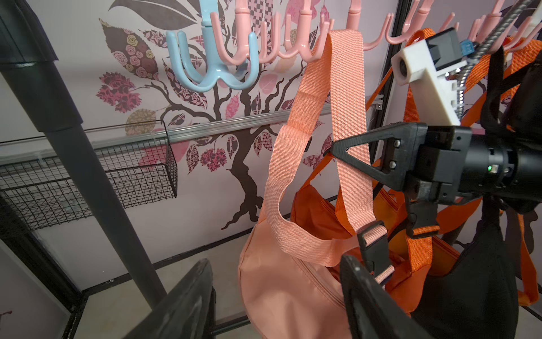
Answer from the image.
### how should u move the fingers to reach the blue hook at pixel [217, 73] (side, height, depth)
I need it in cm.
4.6 cm left, then 7.9 cm up, then 10.8 cm forward.

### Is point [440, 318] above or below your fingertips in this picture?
Below.

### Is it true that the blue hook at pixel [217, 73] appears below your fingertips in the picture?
No.

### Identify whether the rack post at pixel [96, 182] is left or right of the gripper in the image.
Left.

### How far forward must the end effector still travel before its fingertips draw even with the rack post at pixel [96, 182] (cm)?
7.8 cm.

